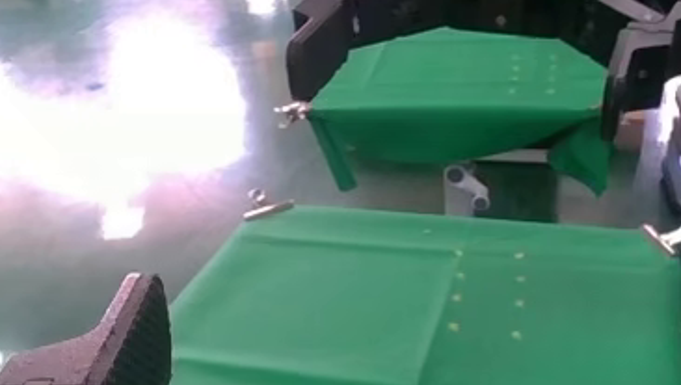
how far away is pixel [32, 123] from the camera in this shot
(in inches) Depth: 118.2 inches.
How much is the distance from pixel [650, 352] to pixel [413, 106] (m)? approx 0.659 meters
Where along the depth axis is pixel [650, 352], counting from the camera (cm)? The depth is 80.8 centimeters.
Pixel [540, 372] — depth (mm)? Estimated at 792 millimeters.
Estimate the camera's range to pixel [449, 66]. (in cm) Its depth is about 151.1 centimeters.
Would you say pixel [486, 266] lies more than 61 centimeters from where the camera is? yep
